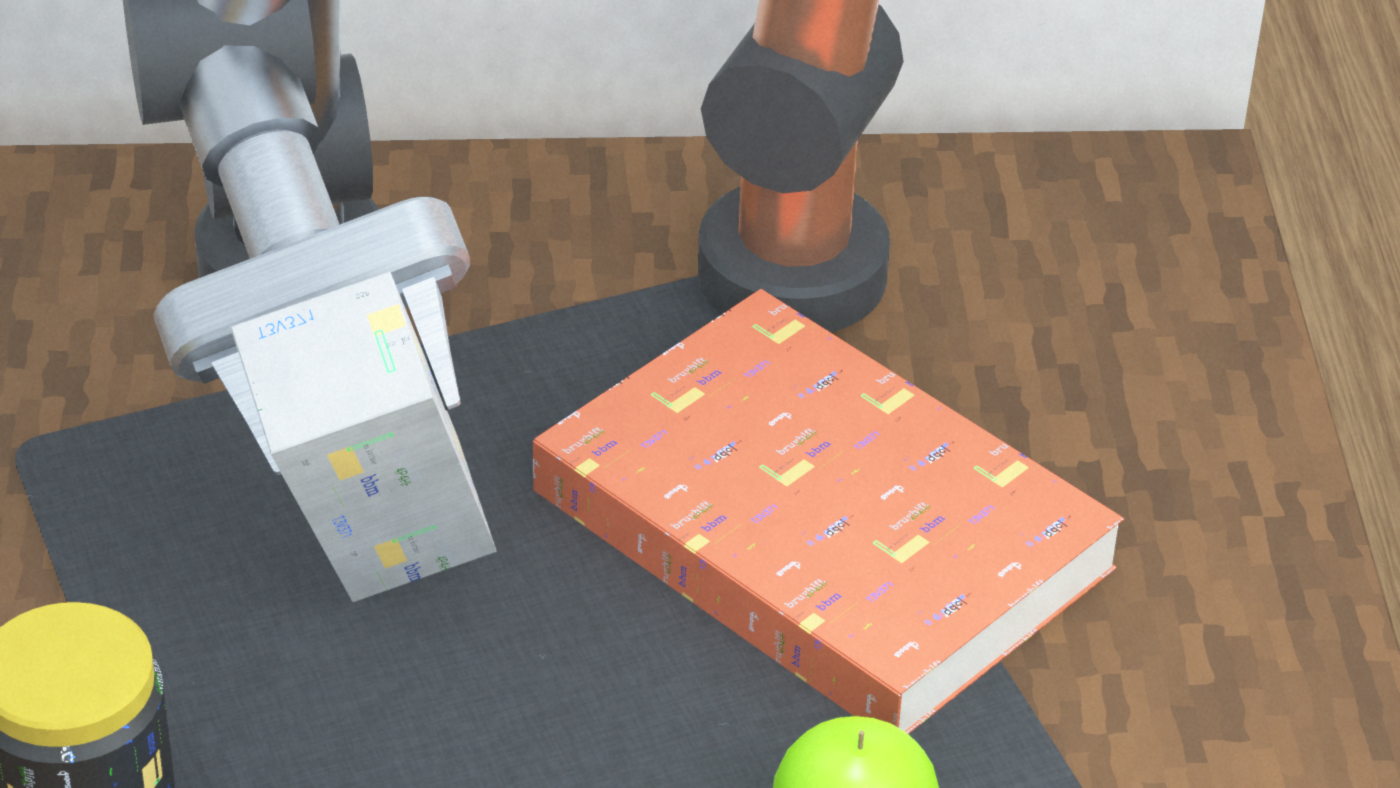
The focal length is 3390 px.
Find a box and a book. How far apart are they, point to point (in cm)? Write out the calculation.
Box: at (363, 436), depth ≈ 147.9 cm
Book: at (827, 510), depth ≈ 168.2 cm
Gap across the image ≈ 21.4 cm
Depth gap = 168.2 − 147.9 = 20.3 cm
Distance = √(gap across the image² + depth gap²) = √(21.4² + 20.3²) = 29.5 cm
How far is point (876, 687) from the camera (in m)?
1.601
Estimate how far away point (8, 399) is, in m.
1.782
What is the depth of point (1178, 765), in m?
1.612
